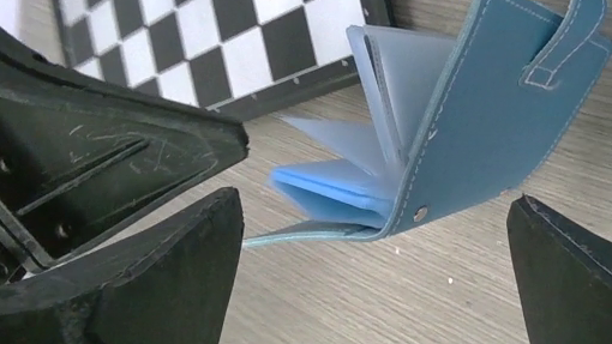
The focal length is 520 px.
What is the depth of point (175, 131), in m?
0.193
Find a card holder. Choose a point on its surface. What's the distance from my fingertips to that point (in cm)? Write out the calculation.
Where the fingertips would meet: at (373, 205), depth ≈ 14.9 cm
Card holder: at (475, 96), depth ≈ 16.3 cm
Forward = object depth − fingertip depth = 16.3 − 14.9 = 1.4 cm
Right of the fingertips ≈ 3.2 cm
Down from the fingertips ≈ -3.3 cm
Distance = √(forward² + right² + down²) = √(1.4² + 3.2² + (-3.3)²) = 4.8 cm
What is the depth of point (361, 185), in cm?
18.1
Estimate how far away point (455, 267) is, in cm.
27.4
